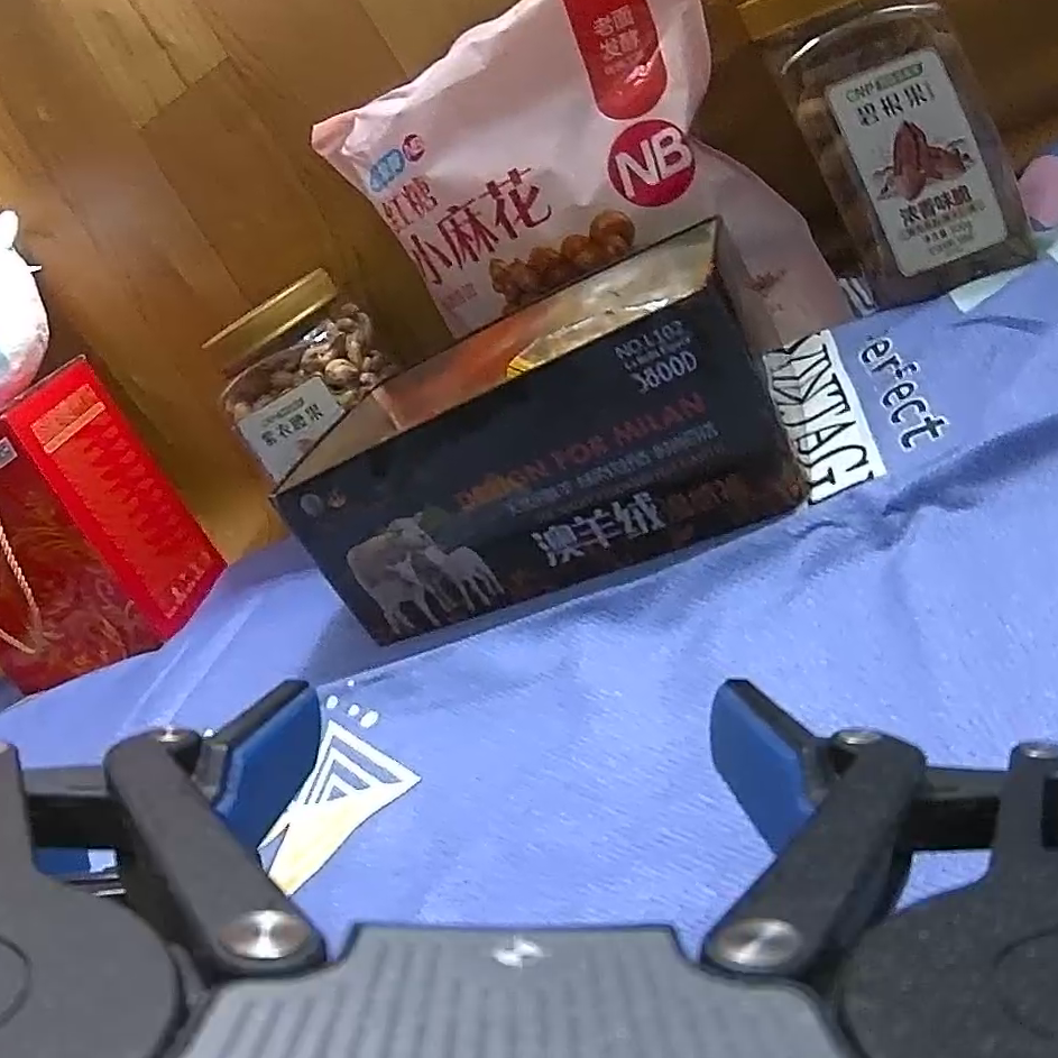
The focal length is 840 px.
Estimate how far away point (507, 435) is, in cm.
29.9
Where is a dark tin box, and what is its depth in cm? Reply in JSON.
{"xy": [599, 432], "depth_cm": 28.9}
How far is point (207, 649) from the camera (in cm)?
46.4
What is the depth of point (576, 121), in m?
0.389
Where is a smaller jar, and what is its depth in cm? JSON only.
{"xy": [300, 356], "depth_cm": 46.9}
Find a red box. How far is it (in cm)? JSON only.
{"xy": [70, 553], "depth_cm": 51.6}
